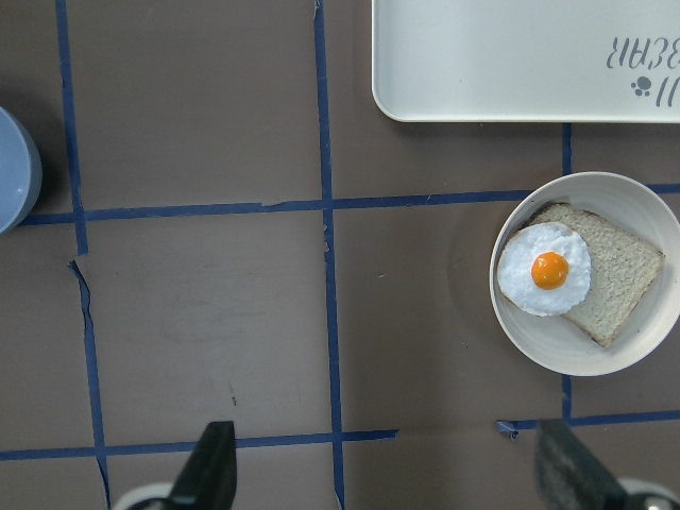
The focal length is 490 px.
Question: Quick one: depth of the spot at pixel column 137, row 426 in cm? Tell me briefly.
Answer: About 49.7 centimetres.

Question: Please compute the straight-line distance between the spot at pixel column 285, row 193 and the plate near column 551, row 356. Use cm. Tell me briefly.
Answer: ~30.9 centimetres

